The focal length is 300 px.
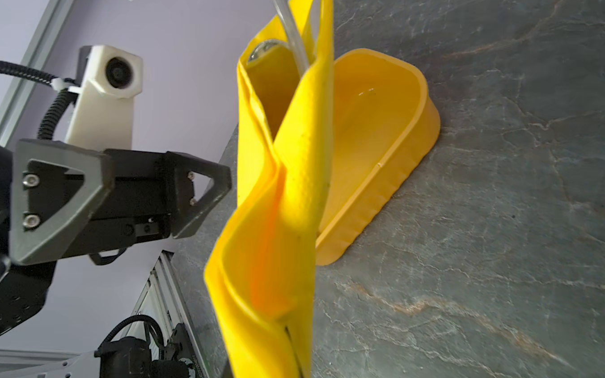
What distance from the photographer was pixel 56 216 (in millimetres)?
140

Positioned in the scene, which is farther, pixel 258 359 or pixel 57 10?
pixel 57 10

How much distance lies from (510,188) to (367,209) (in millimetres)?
120

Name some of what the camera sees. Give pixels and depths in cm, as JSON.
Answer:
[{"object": "tub", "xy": [378, 142], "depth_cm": 39.0}]

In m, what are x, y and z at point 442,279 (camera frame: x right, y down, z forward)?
(0.123, 0.075, 0.301)

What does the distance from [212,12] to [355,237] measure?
540mm

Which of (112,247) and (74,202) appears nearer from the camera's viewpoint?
(74,202)

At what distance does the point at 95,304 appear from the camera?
26.75 inches

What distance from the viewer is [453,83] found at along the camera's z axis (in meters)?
0.352

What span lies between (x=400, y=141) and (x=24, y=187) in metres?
0.288

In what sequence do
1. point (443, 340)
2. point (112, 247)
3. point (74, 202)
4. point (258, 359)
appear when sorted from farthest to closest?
point (443, 340)
point (112, 247)
point (74, 202)
point (258, 359)

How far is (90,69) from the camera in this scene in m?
0.187

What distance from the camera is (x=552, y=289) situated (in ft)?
0.830

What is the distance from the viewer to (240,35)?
2.154 feet

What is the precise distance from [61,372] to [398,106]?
0.528 metres

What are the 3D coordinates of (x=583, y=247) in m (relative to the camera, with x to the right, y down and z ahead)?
(0.195, 0.037, 0.249)

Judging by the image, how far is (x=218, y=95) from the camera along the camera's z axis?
66.9 cm

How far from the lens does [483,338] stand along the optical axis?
0.270 metres
